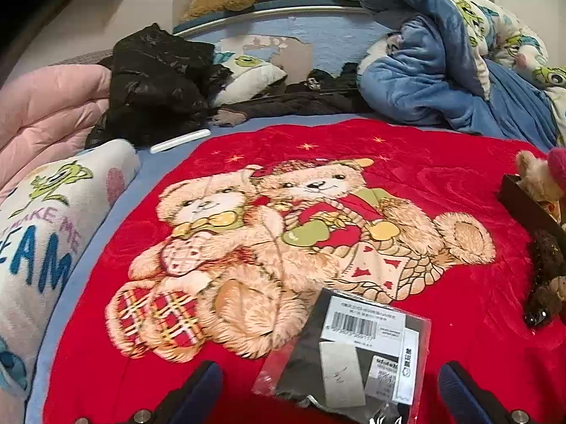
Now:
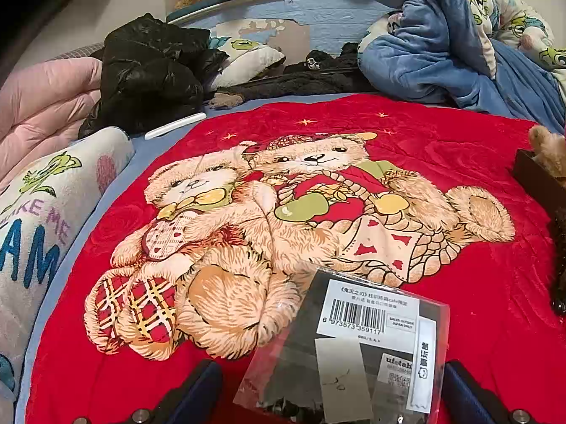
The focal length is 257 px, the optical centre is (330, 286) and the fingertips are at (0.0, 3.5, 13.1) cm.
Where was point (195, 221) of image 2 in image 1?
[210, 241]
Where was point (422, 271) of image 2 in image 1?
[409, 291]
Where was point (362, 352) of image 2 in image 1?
[357, 354]
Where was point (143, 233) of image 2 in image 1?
[159, 249]
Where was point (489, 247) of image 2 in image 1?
[469, 269]
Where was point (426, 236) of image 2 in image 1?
[414, 260]
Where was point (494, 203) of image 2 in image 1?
[477, 228]
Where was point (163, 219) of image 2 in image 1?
[179, 237]
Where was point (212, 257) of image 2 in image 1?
[230, 274]
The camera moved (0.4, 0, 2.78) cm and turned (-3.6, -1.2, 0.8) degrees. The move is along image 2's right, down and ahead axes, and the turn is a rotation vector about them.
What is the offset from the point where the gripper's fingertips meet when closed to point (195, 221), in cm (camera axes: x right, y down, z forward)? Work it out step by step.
Match in image 1: (210, 241)
Lens distortion: too large to triangulate
Estimated depth ≈ 17.7 cm
Right of the camera ≈ -10.5 cm
Down from the camera ≈ -5.1 cm
Offset = (right, down, depth) − fingertips = (-10.5, -5.1, 17.7) − (0.0, 3.5, 13.1) = (-10.5, -8.6, 4.6) cm
Between the fingers? no
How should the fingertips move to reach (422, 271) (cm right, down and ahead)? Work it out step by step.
Match in image 1: (409, 291)
Lens distortion: small
Corrected for the turn = (409, 291) rotated by (3.6, 1.2, -0.8) degrees = (415, 274)
Shift in x = 415 − 422 = -7 px, too small to triangulate
Estimated depth ≈ 13.9 cm
Right of the camera ≈ 5.2 cm
Down from the camera ≈ -0.8 cm
Offset = (right, down, depth) − fingertips = (5.2, -0.8, 13.9) − (0.0, 3.5, 13.1) = (5.2, -4.3, 0.8) cm
Between the fingers? no
